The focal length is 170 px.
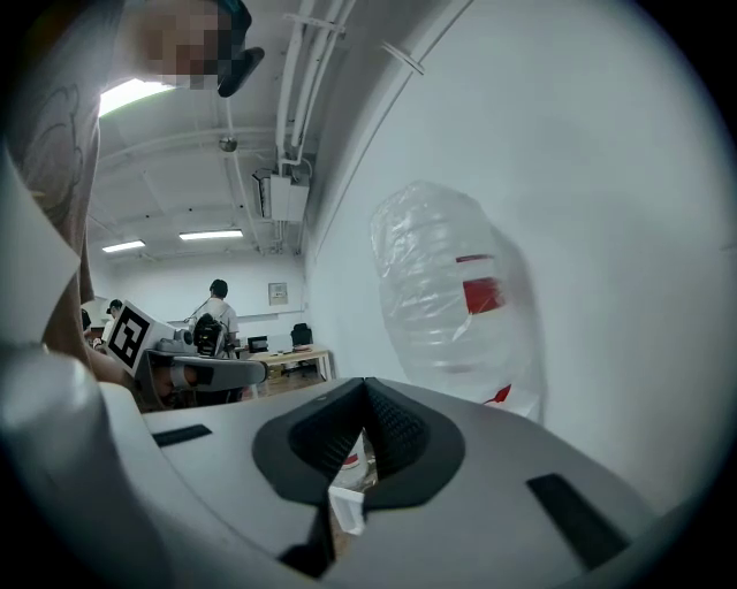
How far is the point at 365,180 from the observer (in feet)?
3.335

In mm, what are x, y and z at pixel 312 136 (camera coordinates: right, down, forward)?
(-738, -2014, 1758)

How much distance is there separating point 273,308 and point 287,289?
0.604 metres

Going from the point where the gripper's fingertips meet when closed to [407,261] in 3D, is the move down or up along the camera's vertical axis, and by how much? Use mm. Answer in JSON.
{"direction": "up", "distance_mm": 106}

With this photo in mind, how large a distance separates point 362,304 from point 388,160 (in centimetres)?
88.6

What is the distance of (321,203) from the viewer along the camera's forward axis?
211.2 centimetres

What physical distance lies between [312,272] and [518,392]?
10.431 feet

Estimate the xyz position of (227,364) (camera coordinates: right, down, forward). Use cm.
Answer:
(-14.2, 7.4, 13.7)

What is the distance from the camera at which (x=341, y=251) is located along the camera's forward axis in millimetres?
1532

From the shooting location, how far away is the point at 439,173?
1.678ft

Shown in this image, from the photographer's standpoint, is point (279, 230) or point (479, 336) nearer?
point (479, 336)

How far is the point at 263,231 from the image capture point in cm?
336.5

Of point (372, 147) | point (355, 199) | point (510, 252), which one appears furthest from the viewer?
point (355, 199)

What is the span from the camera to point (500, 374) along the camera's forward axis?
25.7 cm

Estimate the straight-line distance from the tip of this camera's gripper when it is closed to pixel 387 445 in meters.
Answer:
0.047

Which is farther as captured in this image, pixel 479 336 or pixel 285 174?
pixel 285 174

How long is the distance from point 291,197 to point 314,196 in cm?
39.5

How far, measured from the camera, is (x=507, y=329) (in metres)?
0.265

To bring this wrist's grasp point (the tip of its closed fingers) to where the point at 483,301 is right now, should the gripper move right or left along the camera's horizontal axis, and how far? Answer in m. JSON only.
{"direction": "right", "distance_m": 0.197}

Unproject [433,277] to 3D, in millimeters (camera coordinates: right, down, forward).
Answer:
(110, -22, 286)

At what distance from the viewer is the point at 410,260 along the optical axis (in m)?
0.307

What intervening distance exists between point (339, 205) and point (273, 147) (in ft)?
4.847

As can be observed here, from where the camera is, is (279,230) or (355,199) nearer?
(355,199)

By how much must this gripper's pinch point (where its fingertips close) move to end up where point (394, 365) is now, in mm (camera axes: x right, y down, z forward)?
(139, 341, 759)

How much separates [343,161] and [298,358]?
214.6cm

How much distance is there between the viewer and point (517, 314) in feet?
1.127

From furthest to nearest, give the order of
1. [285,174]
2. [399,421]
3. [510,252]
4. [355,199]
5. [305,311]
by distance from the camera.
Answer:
[305,311]
[285,174]
[355,199]
[510,252]
[399,421]
